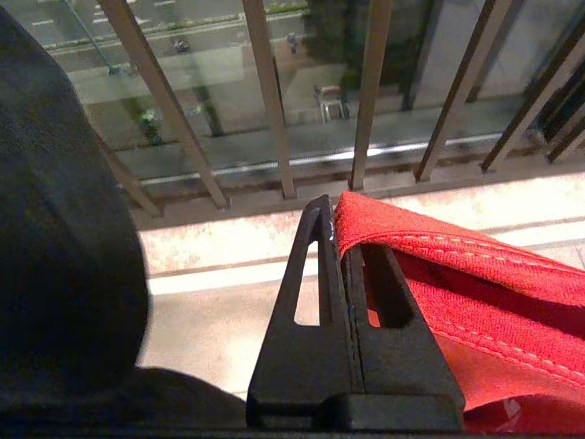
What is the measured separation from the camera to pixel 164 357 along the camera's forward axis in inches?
39.03

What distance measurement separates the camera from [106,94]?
0.52 meters

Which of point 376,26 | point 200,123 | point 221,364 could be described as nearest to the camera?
point 376,26

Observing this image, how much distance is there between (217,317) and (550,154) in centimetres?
83.2

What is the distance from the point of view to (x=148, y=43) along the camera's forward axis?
0.44 meters

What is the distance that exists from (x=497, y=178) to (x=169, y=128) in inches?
24.65

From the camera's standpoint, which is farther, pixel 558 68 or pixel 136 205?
pixel 136 205

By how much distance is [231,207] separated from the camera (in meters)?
0.78

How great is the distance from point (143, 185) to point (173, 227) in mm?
119

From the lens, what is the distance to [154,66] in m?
0.47

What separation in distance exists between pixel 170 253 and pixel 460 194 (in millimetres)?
603

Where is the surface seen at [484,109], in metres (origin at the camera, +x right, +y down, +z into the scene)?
(0.334, -0.192, 0.680)

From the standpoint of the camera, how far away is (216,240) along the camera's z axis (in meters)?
0.81

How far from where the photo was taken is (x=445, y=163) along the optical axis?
79.2cm

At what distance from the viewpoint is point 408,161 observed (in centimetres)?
78.4

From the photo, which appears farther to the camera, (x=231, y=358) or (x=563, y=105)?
(x=231, y=358)

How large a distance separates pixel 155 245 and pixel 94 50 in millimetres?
434

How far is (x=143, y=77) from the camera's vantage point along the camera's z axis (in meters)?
0.48

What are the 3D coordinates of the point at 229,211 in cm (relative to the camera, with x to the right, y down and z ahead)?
(-12.3, -1.6, 78.2)

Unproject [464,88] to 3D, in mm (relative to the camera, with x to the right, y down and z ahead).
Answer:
(237, -181, 542)

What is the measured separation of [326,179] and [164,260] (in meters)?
0.36

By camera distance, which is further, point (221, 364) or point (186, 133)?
point (221, 364)

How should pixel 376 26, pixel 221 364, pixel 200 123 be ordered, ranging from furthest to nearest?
1. pixel 221 364
2. pixel 200 123
3. pixel 376 26
